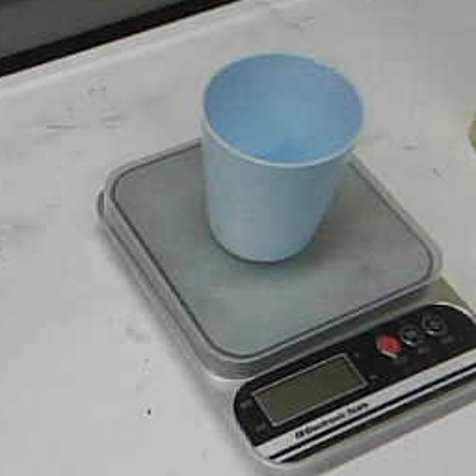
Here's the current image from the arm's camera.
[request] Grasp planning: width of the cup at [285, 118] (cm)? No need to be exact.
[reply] 7 cm
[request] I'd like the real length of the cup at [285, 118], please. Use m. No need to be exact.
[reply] 0.10 m
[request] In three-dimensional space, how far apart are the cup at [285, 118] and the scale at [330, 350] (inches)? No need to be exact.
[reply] 5 in
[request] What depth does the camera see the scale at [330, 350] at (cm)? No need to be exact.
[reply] 46 cm
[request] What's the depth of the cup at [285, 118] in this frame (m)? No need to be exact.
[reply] 0.46 m
